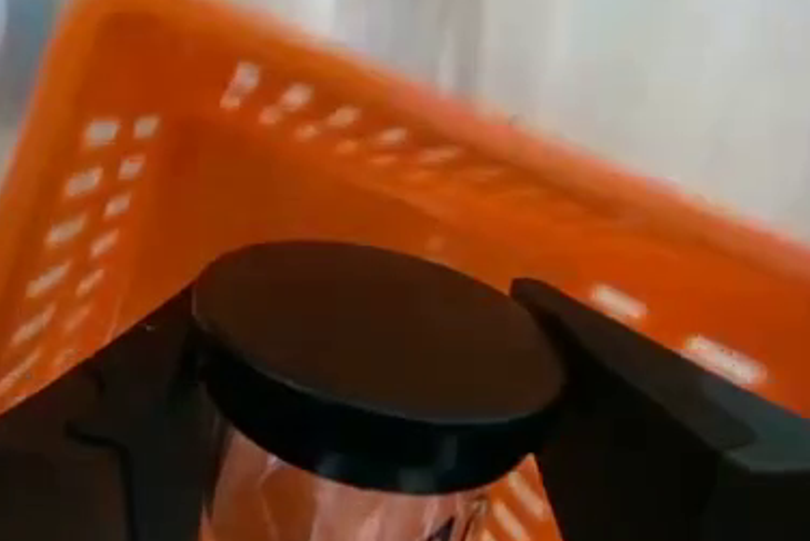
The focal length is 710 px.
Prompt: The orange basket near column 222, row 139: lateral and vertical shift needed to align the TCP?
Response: Translate 2.6 centimeters to the left and 1.7 centimeters up.

